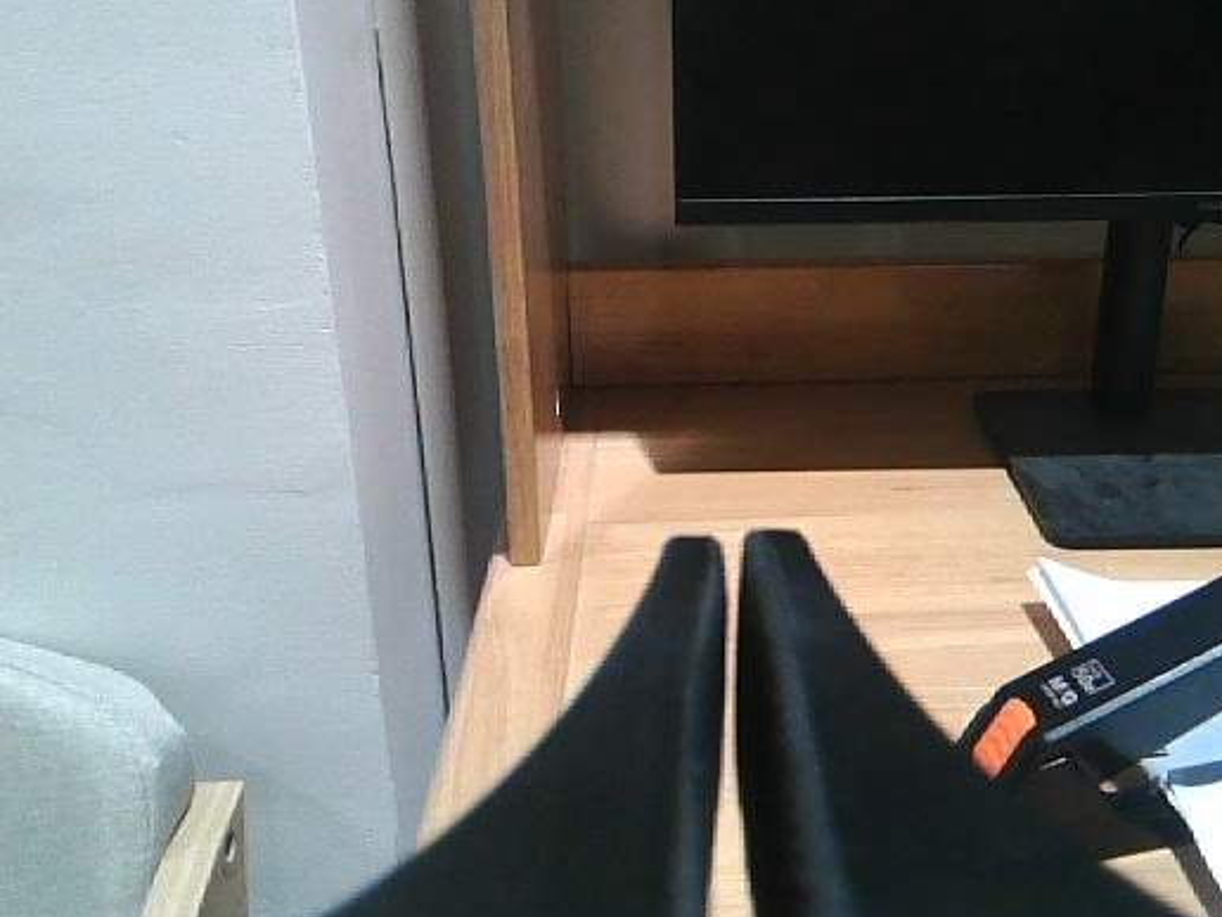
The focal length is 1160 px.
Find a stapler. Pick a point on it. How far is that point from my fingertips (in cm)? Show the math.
Where the fingertips would meet: pixel (731, 613), depth ≈ 12.0 cm
Stapler: pixel (1197, 693), depth ≈ 38.3 cm
Ahead = object depth - fingertip depth = 38.3 - 12.0 = 26.3 cm
Right of the fingertips ≈ 15.2 cm
Down from the fingertips ≈ 9.1 cm
Total distance = √(ahead² + right² + down²) = √(26.3² + 15.2² + 9.1²) = 31.7 cm
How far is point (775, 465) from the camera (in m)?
0.635
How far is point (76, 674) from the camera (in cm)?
52.4
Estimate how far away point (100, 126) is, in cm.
47.1
